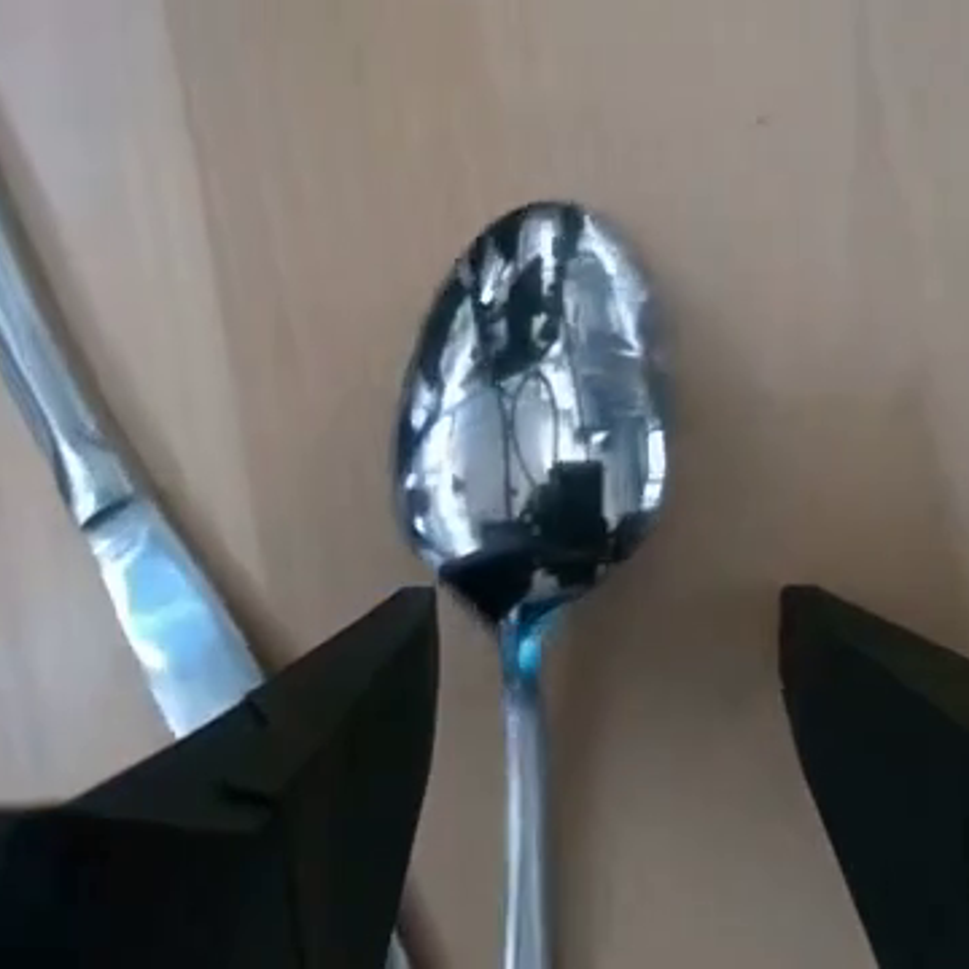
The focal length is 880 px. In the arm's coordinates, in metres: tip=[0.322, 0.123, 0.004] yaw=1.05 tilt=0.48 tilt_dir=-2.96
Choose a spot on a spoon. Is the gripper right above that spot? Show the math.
Spoon: at (531, 415)
Where the gripper would land: (639, 624)
Gap right in the image ≈ -0.011 m
Gap up in the image ≈ 0.027 m
Image right, in the arm's axes = (cos(yaw), sin(yaw)) = (cos(1.05), sin(1.05)) = (0.498, 0.867)
Image up, in the arm's axes = (-sin(yaw), cos(yaw)) = (-0.867, 0.498)
Move = gap right × image right + gap up × image up = -0.011 × (0.498, 0.867) + 0.027 × (-0.867, 0.498) = (-0.029, 0.004) m
Goal = tip + move = (0.322, 0.123) + (-0.029, 0.004) = (0.293, 0.127) m
Length of the move = √((-0.029)² + 0.004²) = 0.029 m
Lined up (within 0.02 m)? 0.029 ≥ 0.02, so no
